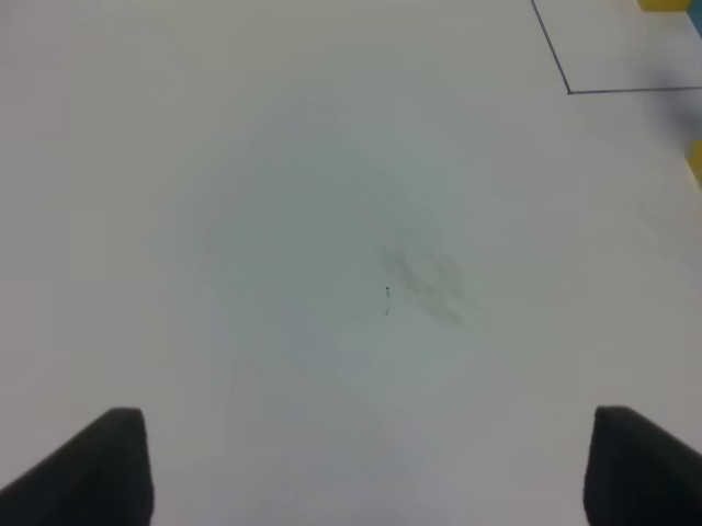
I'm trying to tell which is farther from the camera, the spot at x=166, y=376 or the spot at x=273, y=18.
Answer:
The spot at x=273, y=18 is the more distant one.
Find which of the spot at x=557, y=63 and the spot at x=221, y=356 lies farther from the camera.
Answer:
The spot at x=557, y=63 is further away.
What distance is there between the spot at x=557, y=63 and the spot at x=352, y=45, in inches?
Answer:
Roughly 6.6 in.
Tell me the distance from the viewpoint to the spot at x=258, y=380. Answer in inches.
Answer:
Looks like 15.0 in.
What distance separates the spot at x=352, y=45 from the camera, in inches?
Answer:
Its depth is about 21.5 in.
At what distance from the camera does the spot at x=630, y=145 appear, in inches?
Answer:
That's 19.5 in.
